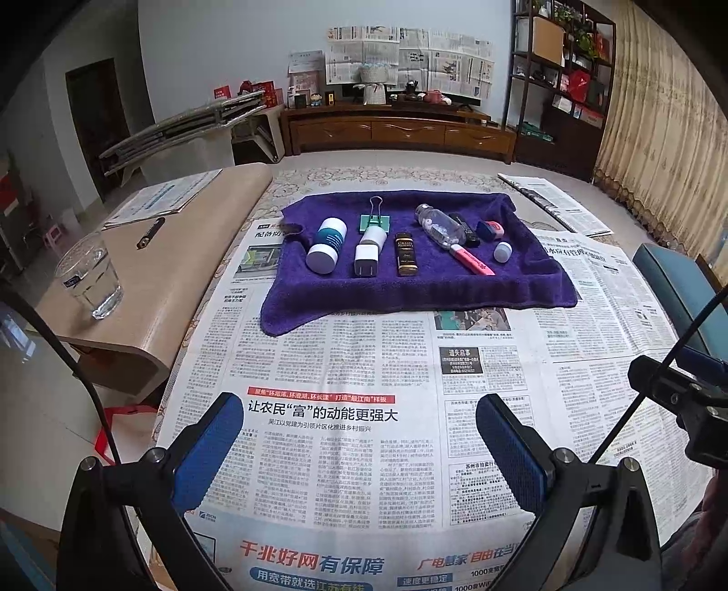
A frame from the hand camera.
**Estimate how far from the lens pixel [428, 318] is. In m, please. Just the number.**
0.29

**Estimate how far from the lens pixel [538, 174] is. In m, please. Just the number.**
1.73

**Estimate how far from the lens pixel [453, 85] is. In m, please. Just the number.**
1.47

